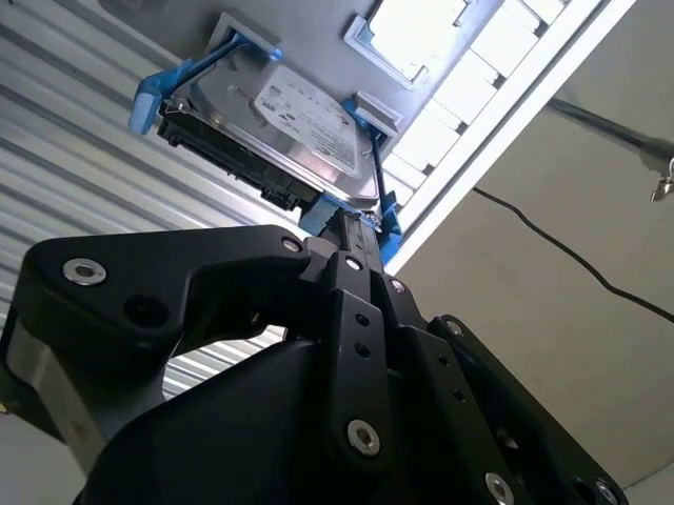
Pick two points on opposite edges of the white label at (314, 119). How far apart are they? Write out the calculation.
Actual span ≈ 5.7 cm
Edge pixels: (265, 86), (356, 148)
Apparent span = √((356 − 265)² + (148 − 86)²) = 110 px
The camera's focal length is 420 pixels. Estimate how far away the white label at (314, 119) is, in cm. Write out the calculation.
Distance = focal length × actual span / apparent span = 420 × 5.7 / 110 = 21.8 cm
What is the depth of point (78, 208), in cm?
34.2
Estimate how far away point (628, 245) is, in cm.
133.4
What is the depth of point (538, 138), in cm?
113.4
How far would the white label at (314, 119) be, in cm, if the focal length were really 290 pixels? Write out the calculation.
Distance = focal length × actual span / apparent span = 290 × 5.7 / 110 = 15.0 cm
